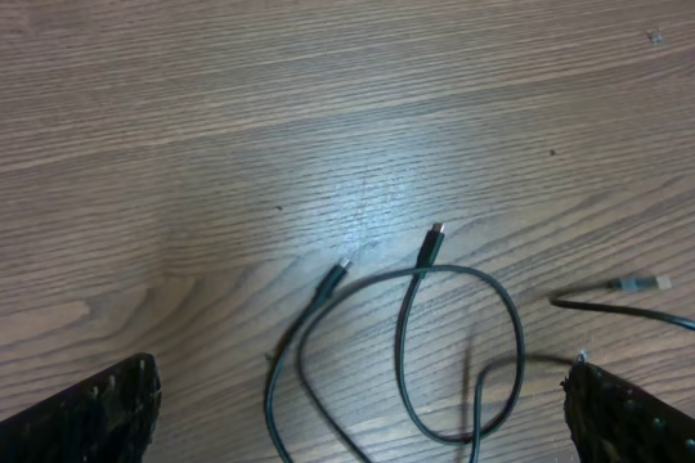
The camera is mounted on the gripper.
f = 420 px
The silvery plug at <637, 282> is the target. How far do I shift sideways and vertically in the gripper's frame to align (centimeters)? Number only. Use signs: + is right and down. (20.8, 10.5)
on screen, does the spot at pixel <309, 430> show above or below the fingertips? below
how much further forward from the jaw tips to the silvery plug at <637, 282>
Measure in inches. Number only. 8.0
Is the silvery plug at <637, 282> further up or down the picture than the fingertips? up
